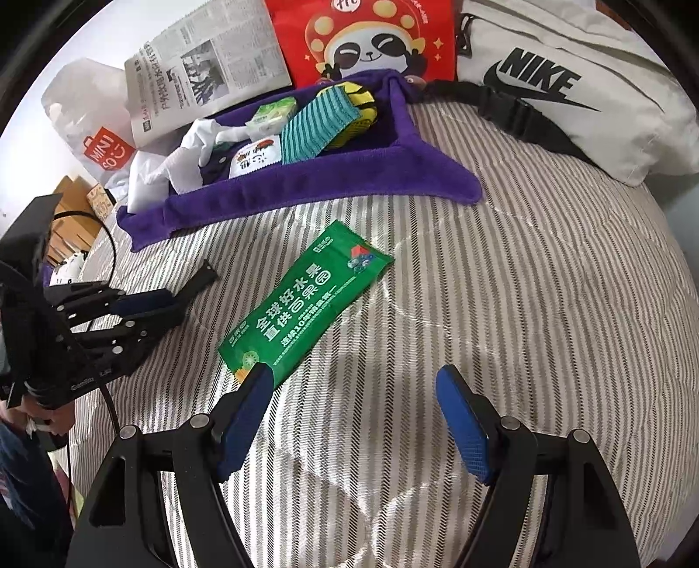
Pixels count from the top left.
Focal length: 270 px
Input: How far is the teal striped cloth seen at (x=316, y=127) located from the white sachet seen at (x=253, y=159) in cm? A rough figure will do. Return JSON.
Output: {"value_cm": 10}
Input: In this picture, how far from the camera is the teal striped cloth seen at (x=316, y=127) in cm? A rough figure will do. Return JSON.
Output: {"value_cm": 20}
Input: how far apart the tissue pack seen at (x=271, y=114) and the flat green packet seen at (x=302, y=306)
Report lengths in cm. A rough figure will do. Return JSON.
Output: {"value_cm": 25}
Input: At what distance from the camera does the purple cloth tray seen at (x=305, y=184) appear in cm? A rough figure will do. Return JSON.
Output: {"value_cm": 20}
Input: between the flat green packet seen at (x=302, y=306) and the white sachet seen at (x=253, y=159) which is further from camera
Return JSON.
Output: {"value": "white sachet"}
